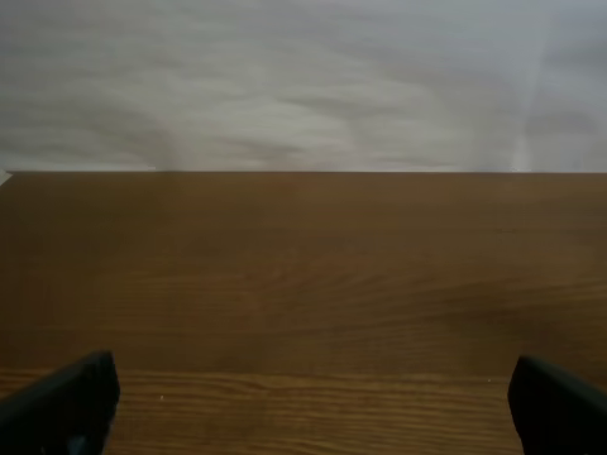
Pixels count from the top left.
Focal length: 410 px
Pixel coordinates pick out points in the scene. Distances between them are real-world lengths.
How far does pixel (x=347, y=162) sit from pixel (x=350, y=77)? 12.5 centimeters.
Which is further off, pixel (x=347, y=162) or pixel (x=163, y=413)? Pixel (x=347, y=162).
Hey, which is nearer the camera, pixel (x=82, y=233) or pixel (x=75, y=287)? Pixel (x=75, y=287).
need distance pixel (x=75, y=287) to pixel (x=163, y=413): 19.2 centimeters.
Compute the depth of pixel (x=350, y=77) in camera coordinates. 56.4 centimeters.
